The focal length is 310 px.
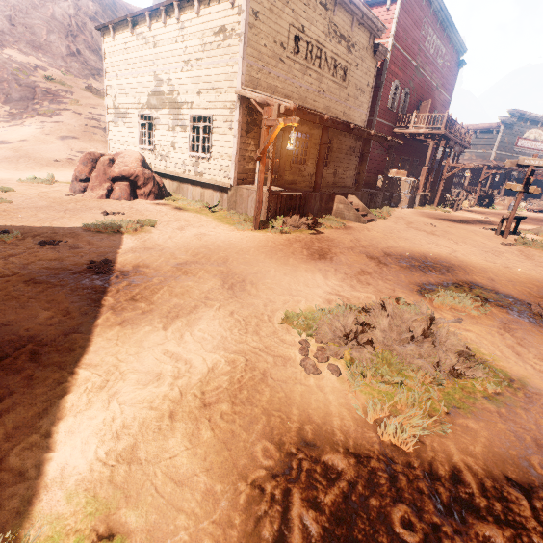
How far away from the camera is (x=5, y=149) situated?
1870cm

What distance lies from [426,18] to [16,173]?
2568 cm

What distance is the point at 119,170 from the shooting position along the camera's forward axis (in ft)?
37.3

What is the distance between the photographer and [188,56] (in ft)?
37.5

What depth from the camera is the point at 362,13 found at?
13.7m

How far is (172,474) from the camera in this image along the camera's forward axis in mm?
2125

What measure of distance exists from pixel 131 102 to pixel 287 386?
16173 mm

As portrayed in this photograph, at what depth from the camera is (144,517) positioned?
185 cm

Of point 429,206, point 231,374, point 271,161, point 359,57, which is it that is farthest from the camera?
point 429,206

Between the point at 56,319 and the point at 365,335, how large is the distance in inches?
147

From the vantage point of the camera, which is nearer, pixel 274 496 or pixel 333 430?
pixel 274 496

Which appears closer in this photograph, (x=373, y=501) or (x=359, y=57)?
(x=373, y=501)

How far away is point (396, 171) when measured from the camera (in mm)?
21617

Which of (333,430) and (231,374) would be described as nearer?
(333,430)

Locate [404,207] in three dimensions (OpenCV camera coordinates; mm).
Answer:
(8374, -4036, 19382)

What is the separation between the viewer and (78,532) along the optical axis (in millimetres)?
1736

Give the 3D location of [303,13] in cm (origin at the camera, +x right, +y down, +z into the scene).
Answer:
(120, -962, 1131)

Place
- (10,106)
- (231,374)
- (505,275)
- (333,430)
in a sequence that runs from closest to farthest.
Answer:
(333,430), (231,374), (505,275), (10,106)

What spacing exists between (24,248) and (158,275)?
2746 millimetres

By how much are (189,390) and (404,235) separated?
1044cm

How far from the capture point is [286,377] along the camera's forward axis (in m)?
3.17

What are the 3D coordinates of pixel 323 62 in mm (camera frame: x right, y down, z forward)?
(2199, -8954, 12995)

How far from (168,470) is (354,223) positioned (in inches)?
453
